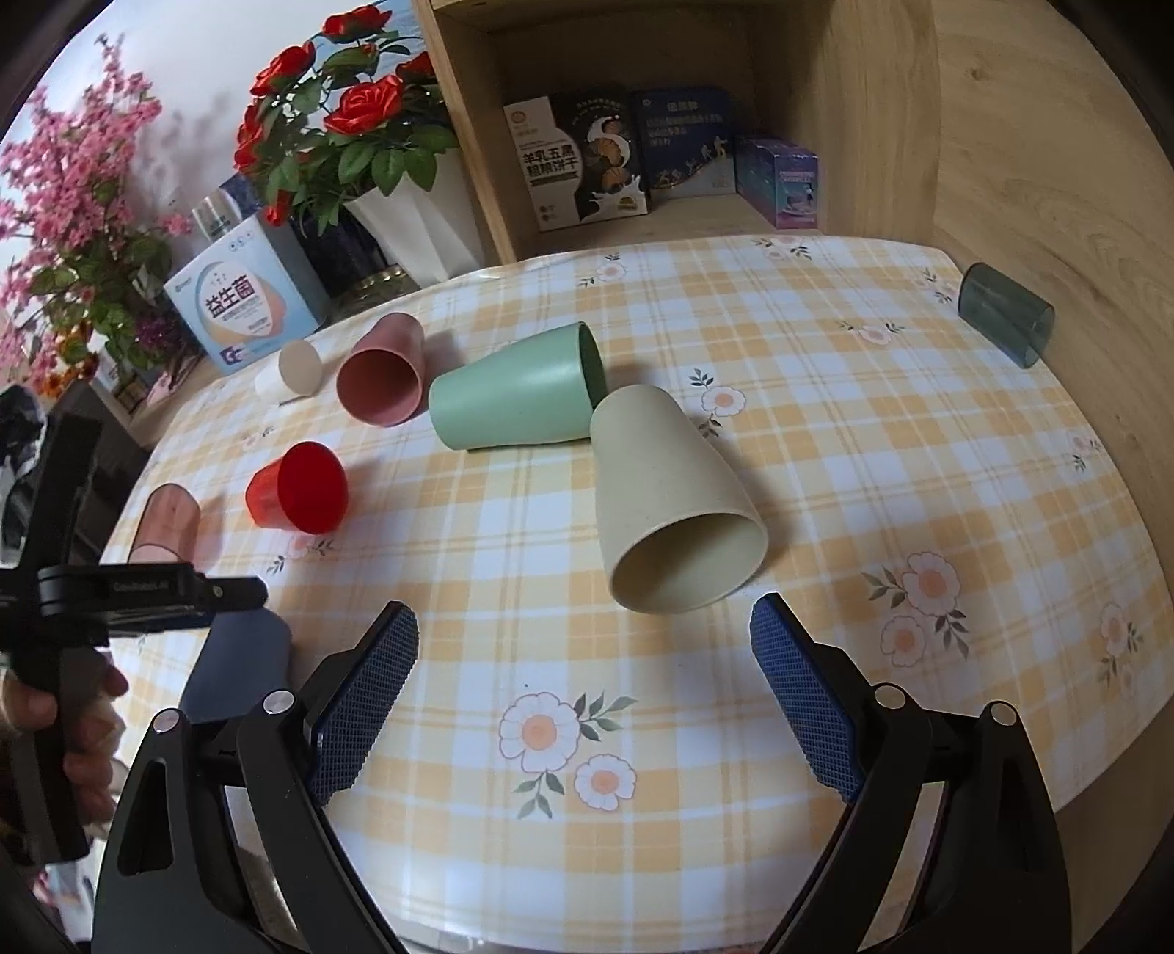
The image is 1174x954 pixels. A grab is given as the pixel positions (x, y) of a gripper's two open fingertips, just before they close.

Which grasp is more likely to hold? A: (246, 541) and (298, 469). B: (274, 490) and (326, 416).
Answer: A

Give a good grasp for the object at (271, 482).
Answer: [[275, 532], [335, 443]]

